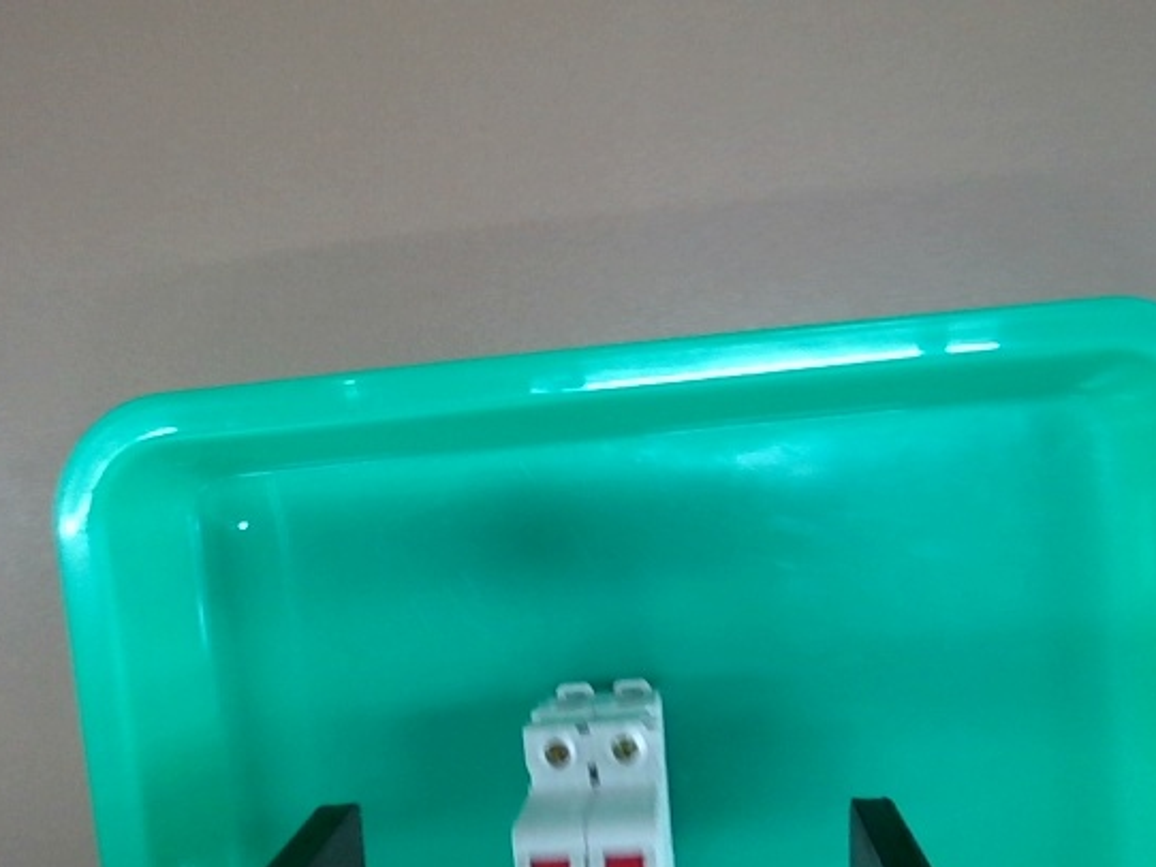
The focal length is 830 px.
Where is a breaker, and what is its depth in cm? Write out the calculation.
Pixel: (592, 831)
Edges: (513, 849), (669, 839)
Apparent span = sqrt((669 - 513)**2 + (849 - 839)**2) = 156 px
Physical span ~ 3.8 cm
Depth = focal length * physical span / apparent span = 830 * 3.8 / 156 = 20.2 cm
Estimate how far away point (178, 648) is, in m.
0.25
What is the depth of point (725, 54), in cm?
24.6
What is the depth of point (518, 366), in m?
0.22
